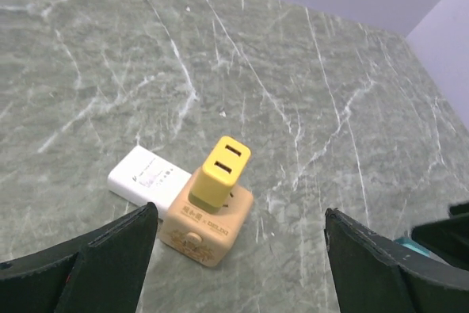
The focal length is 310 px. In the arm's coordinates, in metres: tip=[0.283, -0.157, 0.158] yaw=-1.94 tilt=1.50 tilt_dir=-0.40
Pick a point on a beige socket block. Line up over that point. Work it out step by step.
Beige socket block: pixel (201, 234)
Going straight down, the gripper lands at: (170, 288)
Error right in the image ≈ 0.007 m
Error up in the image ≈ 0.029 m
Image right, in the arm's axes = (cos(yaw), sin(yaw)) = (cos(-1.94), sin(-1.94)) = (-0.361, -0.933)
Image up, in the arm's axes = (-sin(yaw), cos(yaw)) = (0.933, -0.361)
Move = error right · image right + error up · image up = 0.007 · (-0.361, -0.933) + 0.029 · (0.933, -0.361) = (0.025, -0.017) m
Goal = tip + move = (0.283, -0.157) + (0.025, -0.017) = (0.308, -0.174) m
Distance to move = √(0.025² + (-0.017)²) = 0.030 m
Already lined up (within 0.02 m)? 0.030 ≥ 0.02, so no
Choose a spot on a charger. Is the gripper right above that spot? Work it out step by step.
Charger: pixel (204, 218)
Going straight down, the gripper lands at: (170, 288)
Error right in the image ≈ 0.006 m
Error up in the image ≈ 0.040 m
Image right, in the arm's axes = (cos(yaw), sin(yaw)) = (cos(-1.94), sin(-1.94)) = (-0.361, -0.933)
Image up, in the arm's axes = (-sin(yaw), cos(yaw)) = (0.933, -0.361)
Move = error right · image right + error up · image up = 0.006 · (-0.361, -0.933) + 0.040 · (0.933, -0.361) = (0.035, -0.020) m
Goal = tip + move = (0.283, -0.157) + (0.035, -0.020) = (0.318, -0.177) m
Distance to move = √(0.035² + (-0.020)²) = 0.040 m
Lined up (within 0.02 m)? 0.040 ≥ 0.02, so no
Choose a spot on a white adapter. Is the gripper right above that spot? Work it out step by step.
White adapter: pixel (143, 178)
Going straight down, the gripper lands at: (170, 288)
Error right in the image ≈ -0.043 m
Error up in the image ≈ 0.082 m
Image right, in the arm's axes = (cos(yaw), sin(yaw)) = (cos(-1.94), sin(-1.94)) = (-0.361, -0.933)
Image up, in the arm's axes = (-sin(yaw), cos(yaw)) = (0.933, -0.361)
Move = error right · image right + error up · image up = -0.043 · (-0.361, -0.933) + 0.082 · (0.933, -0.361) = (0.092, 0.011) m
Goal = tip + move = (0.283, -0.157) + (0.092, 0.011) = (0.375, -0.146) m
Distance to move = √(0.092² + 0.011²) = 0.093 m
Lined up (within 0.02 m)? 0.093 ≥ 0.02, so no
